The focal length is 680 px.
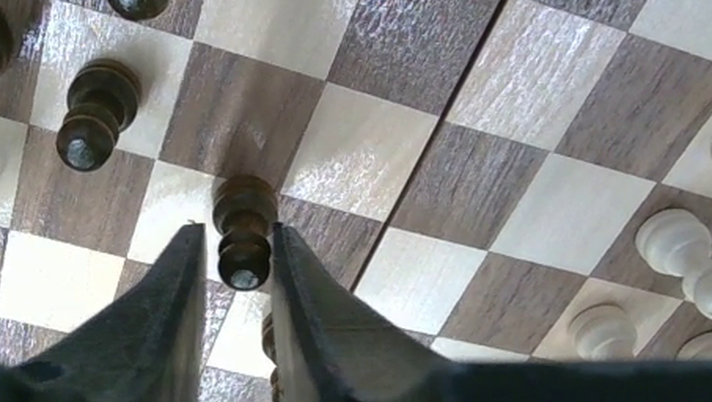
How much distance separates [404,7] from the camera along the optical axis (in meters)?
0.14

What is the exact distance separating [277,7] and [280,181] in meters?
0.04

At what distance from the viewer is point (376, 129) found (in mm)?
155

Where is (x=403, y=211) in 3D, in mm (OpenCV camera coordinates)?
(11, 2, 169)

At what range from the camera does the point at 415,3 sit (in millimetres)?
140

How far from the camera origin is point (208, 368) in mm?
191

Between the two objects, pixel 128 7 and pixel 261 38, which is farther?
pixel 261 38

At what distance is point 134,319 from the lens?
90mm

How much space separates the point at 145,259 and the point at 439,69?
0.279 feet

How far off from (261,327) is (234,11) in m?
0.09

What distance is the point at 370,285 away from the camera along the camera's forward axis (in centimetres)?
18.1

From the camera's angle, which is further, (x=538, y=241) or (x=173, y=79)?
(x=538, y=241)

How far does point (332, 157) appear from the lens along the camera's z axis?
158 millimetres

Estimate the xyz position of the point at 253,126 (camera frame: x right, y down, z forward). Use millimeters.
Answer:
(-23, -17, 150)

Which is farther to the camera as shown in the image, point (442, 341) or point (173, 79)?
point (442, 341)

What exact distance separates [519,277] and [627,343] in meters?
0.03

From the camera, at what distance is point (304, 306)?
0.320ft

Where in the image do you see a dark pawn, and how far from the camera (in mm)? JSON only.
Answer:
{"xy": [244, 208], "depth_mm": 150}
